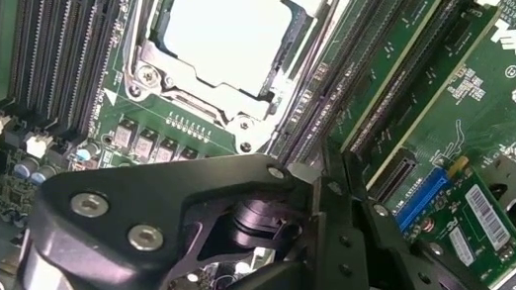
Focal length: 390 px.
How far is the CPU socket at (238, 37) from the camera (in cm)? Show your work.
Real size ≈ 7.7 cm
Endpoints: (134, 16), (319, 54)
Apparent size = √((319 − 134)² + (54 − 16)²) = 189 px
Distance from the camera = focal length × real size / apparent size = 390 × 7.7 / 189 = 15.9 cm
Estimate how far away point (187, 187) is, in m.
0.09
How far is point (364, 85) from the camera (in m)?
0.17
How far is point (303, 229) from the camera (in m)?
0.11
